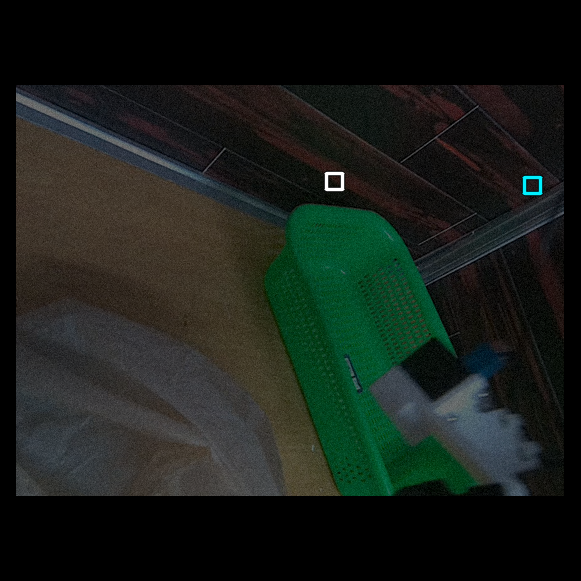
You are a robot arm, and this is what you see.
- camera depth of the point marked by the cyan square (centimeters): 75.3
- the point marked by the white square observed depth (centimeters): 65.7
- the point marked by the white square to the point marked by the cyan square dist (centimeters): 32.4
